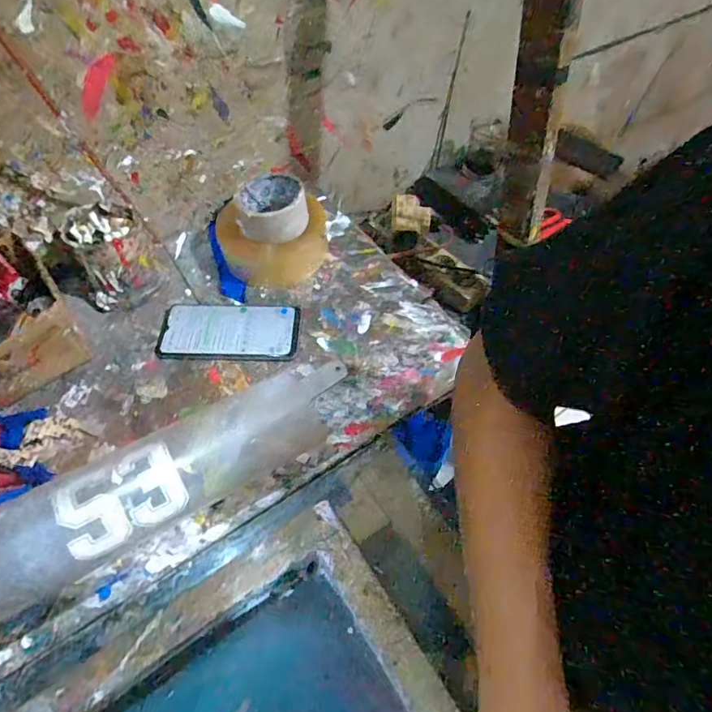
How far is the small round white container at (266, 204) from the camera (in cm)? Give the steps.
Opposite edges: (235, 208), (308, 208)
Real size across the line of sight ≈ 8.8 cm
Size in the image = 308 - 235 = 73 px
Focal length ≈ 490 px
Depth = focal length · real size / size in the image = 490 · 8.8 / 73 = 59.1 cm
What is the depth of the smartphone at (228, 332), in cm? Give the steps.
Opposite edges: (160, 332), (298, 335)
Real size across the line of sight ≈ 16.3 cm
Size in the image = √((298 - 160)² + (335 - 332)²) = 138 px
Depth = focal length · real size / size in the image = 490 · 16.3 / 138 = 57.9 cm
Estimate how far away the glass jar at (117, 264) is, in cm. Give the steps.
Opposite edges: (91, 205), (134, 307)
Real size across the line of sight ≈ 13.3 cm
Size in the image = √((134 - 91)² + (307 - 205)²) = 111 px
Depth = focal length · real size / size in the image = 490 · 13.3 / 111 = 58.7 cm
